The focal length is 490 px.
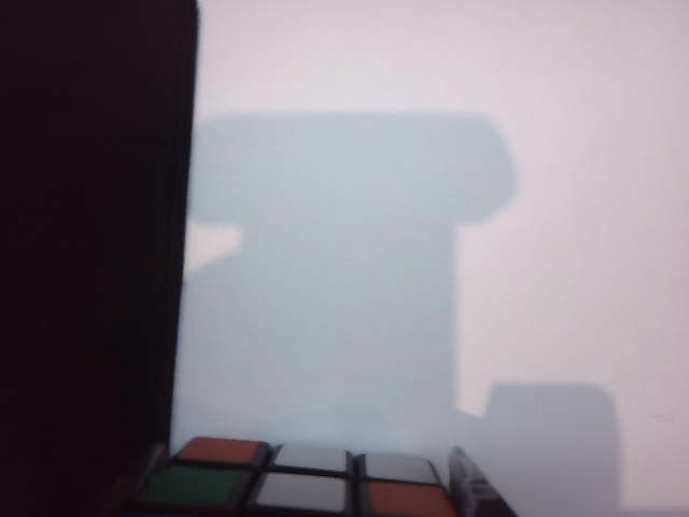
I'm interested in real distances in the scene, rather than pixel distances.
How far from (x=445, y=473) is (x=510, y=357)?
0.033 m

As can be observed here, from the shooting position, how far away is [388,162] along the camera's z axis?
0.418 feet

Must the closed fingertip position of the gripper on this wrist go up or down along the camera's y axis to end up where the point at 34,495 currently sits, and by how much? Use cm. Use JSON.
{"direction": "down", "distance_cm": 2.0}

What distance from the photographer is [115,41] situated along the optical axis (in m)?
0.126

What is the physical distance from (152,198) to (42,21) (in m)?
0.055

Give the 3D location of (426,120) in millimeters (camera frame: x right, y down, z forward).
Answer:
(20, -36, 128)

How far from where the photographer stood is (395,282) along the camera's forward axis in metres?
0.125

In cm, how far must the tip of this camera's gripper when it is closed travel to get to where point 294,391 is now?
2.8

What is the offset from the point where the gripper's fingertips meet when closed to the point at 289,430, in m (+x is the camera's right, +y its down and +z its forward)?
(-0.006, 0.006, 0.026)

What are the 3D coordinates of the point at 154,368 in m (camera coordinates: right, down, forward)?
(-0.048, 0.027, 0.120)

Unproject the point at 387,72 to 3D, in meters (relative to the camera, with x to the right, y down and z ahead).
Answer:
(0.010, -0.048, 0.129)

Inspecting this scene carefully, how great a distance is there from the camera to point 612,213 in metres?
0.127

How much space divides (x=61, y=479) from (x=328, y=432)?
6.5cm

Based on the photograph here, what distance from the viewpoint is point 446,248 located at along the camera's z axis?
12.6cm

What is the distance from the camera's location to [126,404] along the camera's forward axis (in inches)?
4.70

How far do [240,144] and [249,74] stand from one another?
0.74 inches

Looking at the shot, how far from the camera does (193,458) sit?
0.102 m

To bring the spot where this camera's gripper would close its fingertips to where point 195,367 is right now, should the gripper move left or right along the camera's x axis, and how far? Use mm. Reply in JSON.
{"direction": "left", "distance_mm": 30}

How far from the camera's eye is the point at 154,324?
0.397ft

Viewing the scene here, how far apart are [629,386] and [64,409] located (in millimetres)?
139

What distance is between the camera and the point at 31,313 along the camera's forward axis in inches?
4.75

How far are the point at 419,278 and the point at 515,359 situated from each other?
0.103ft
